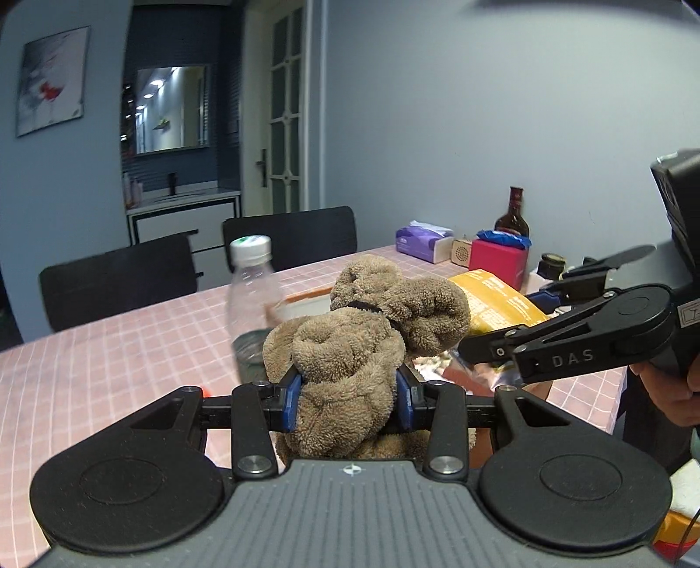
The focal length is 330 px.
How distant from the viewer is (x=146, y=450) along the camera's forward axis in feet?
0.182

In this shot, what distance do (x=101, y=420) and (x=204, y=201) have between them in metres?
1.884

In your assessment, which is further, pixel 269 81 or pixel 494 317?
pixel 269 81

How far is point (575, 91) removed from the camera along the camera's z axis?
0.535 m

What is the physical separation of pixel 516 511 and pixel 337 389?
0.086 meters

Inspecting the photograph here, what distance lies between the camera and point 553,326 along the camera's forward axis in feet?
0.457

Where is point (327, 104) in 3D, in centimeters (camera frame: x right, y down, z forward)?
(-10.7, -79.8, 123.0)

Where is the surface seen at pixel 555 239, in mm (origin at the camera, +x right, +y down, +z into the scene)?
(516, -133, 713)

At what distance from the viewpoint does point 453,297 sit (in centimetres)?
16.4

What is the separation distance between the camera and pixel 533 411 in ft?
0.264

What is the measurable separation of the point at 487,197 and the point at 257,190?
5.356 ft

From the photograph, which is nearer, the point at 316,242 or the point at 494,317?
the point at 494,317

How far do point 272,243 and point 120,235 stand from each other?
4.342 feet

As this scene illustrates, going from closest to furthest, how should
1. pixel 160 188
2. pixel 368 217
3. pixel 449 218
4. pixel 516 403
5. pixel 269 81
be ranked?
pixel 516 403 < pixel 449 218 < pixel 368 217 < pixel 269 81 < pixel 160 188

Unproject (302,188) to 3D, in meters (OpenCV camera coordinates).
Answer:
(-0.238, -0.483, 1.466)

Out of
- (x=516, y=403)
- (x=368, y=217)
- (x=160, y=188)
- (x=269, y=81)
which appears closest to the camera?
(x=516, y=403)

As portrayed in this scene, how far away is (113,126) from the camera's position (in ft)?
4.271

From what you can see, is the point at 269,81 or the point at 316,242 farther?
the point at 269,81

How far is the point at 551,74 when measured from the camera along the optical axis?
0.565 meters

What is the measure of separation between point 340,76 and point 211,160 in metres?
1.619

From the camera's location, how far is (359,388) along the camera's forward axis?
4.75 inches

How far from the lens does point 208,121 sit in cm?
214.5

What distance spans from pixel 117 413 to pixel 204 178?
7.924ft
